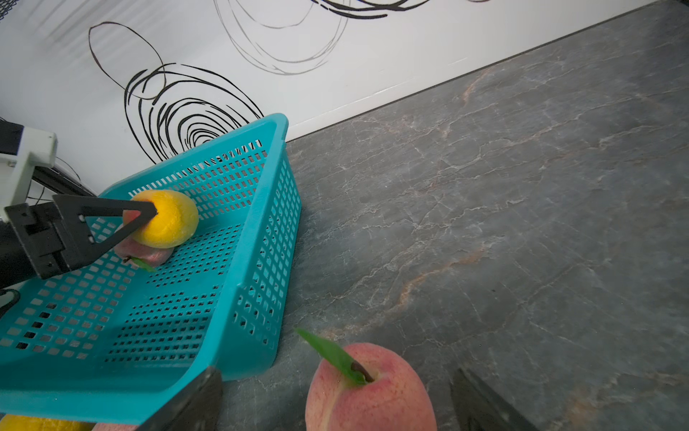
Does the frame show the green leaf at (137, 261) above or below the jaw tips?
above
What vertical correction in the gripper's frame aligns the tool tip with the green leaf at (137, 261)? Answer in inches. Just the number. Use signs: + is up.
-4.8
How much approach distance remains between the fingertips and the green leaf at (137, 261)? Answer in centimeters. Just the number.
21.5
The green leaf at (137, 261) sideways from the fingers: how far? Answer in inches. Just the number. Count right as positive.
-11.3
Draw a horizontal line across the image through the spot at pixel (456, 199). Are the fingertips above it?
no
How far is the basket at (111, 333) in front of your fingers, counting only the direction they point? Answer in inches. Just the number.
6.4
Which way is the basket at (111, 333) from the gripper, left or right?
left
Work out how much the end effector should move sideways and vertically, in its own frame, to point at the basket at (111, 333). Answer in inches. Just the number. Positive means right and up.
[-12.3, -7.7]
